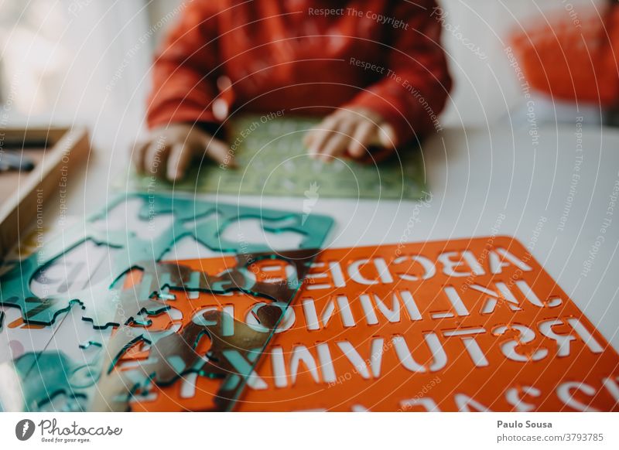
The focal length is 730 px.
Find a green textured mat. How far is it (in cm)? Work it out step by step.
Pixel: (292, 168)
Edge pixels: (117, 180), (422, 173)
Apparent size = √((422 - 117)² + (180 - 173)²) = 305 px
Actual size ≈ 25.0 cm
Distance = focal length · actual size / apparent size = 730 · 25.0 / 305 = 59.8 cm
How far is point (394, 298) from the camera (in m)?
0.486
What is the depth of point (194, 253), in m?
0.521
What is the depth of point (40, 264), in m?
0.508
